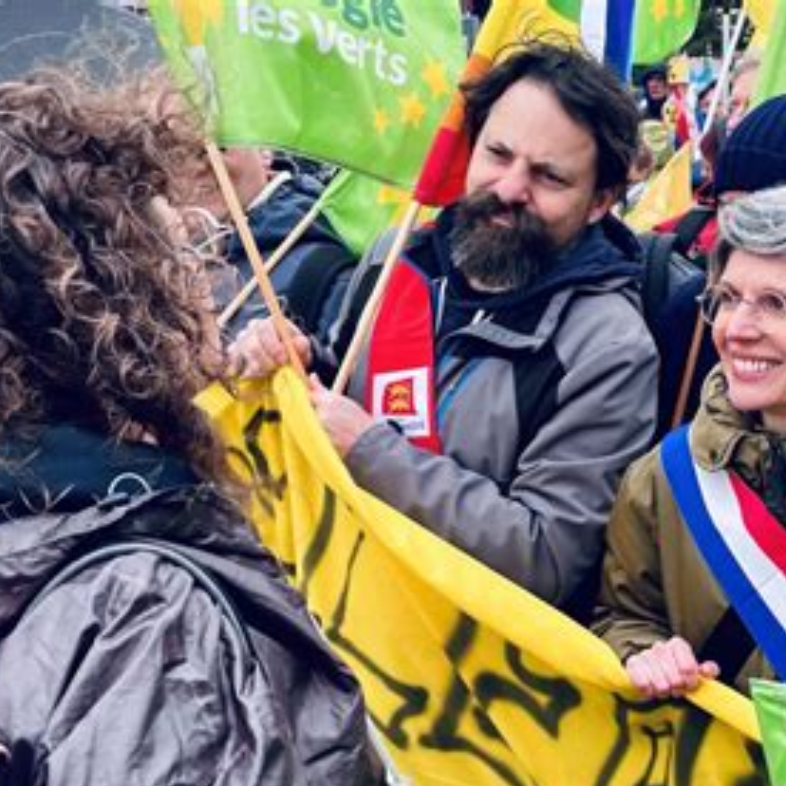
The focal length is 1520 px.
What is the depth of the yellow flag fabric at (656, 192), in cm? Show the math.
Opposite edges: (624, 220), (695, 150)
Physical size ≈ 41.7 cm
Size in the image = sqrt((695 - 624)^2 + (220 - 150)^2) = 100 px
Distance from the camera = focal length * physical size / size in the image = 1520 * 41.7 / 100 = 633.8 cm
